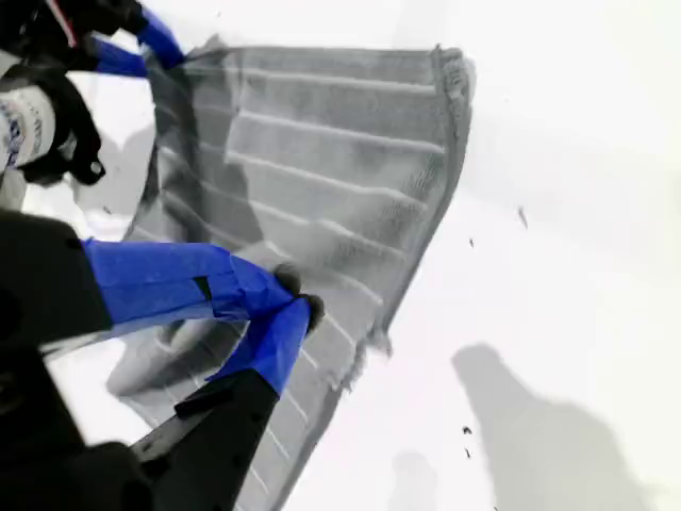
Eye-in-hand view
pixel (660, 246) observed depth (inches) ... 6
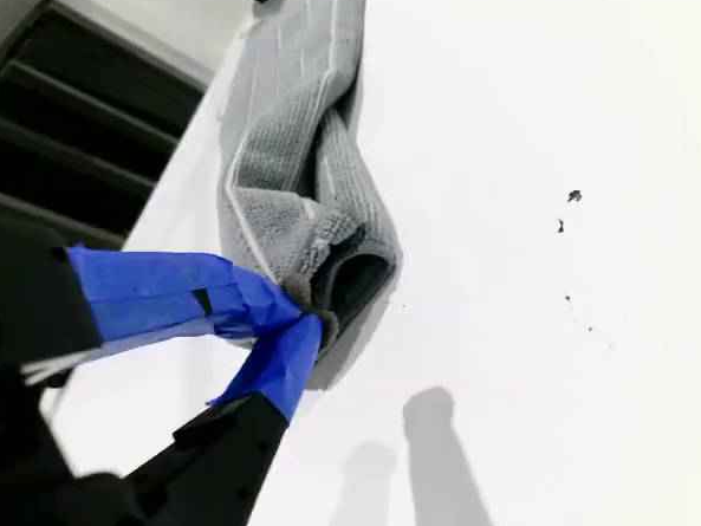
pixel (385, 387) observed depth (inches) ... 7
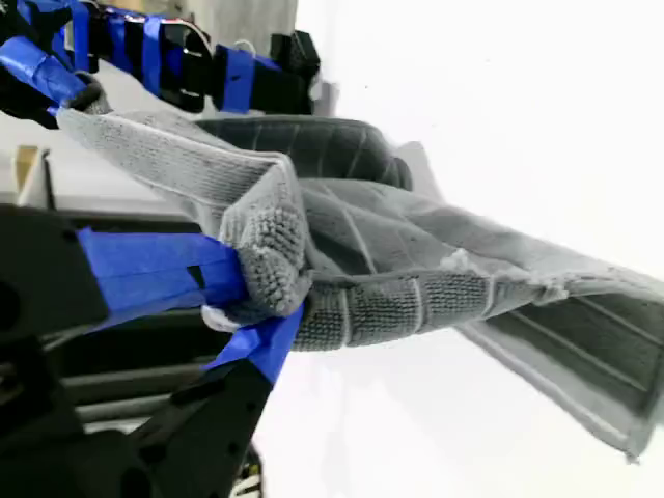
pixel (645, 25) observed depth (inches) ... 7
